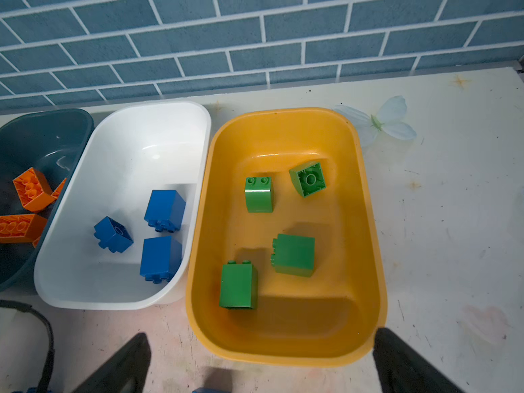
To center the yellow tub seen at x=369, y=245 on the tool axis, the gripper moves 0.098 m right and 0.028 m down.
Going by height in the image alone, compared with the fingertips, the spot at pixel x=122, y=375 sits lower.
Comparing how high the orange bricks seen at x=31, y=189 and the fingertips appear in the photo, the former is higher.
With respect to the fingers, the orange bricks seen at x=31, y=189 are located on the left.
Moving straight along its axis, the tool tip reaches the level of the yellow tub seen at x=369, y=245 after 0.103 m.
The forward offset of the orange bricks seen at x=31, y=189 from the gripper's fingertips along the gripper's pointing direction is 0.253 m.
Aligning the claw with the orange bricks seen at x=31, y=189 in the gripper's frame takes 0.329 m left and 0.035 m down.
